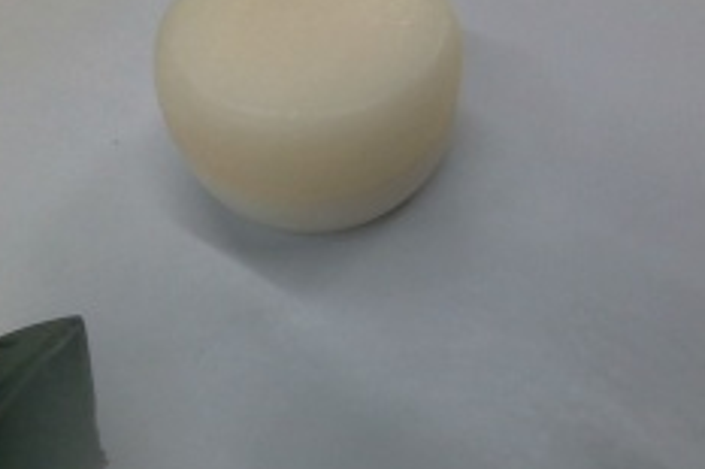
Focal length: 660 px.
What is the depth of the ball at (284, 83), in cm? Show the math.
Real size ~ 6.2 cm
Edge pixels: (155, 83), (461, 83)
Size in the image = 461 - 155 = 306 px
Depth = focal length * real size / size in the image = 660 * 6.2 / 306 = 13.4 cm
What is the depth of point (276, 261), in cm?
14.9
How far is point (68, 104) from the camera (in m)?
0.180
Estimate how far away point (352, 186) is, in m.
0.130
